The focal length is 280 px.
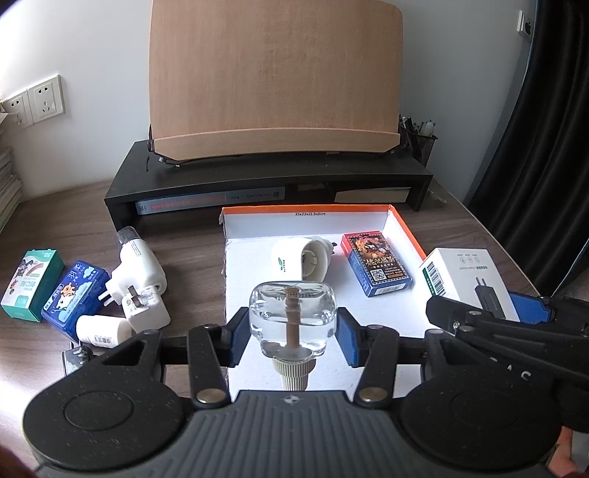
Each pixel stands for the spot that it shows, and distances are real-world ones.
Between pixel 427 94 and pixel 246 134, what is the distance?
0.466 m

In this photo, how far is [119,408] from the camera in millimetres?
47

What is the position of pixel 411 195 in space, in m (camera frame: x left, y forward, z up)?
(-0.207, 0.445, 0.099)

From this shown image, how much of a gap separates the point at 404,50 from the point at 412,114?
16.4 cm

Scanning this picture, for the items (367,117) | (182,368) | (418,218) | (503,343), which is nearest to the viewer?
(503,343)

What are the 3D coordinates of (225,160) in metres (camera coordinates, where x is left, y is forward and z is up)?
(0.095, 0.364, 0.128)

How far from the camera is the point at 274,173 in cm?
34.5

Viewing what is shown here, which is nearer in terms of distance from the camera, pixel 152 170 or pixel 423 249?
pixel 152 170

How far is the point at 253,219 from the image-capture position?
1.116 ft

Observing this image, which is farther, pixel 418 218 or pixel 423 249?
pixel 418 218

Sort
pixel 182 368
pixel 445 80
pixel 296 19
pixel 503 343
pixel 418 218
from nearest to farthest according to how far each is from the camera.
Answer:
pixel 503 343 → pixel 182 368 → pixel 296 19 → pixel 418 218 → pixel 445 80

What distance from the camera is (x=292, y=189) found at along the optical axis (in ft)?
1.436

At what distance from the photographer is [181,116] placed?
0.320m

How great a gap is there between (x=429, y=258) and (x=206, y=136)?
0.310 metres

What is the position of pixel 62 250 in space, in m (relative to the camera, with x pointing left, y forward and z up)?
(0.354, 0.311, 0.001)

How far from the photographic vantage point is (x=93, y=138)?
39.6cm

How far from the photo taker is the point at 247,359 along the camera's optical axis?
0.241 meters

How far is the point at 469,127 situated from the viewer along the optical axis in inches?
23.79

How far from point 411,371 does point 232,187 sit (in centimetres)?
29.5

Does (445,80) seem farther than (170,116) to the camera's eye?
Yes

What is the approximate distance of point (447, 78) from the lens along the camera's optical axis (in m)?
0.488

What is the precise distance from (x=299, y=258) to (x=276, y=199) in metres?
0.189

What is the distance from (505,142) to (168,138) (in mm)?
840
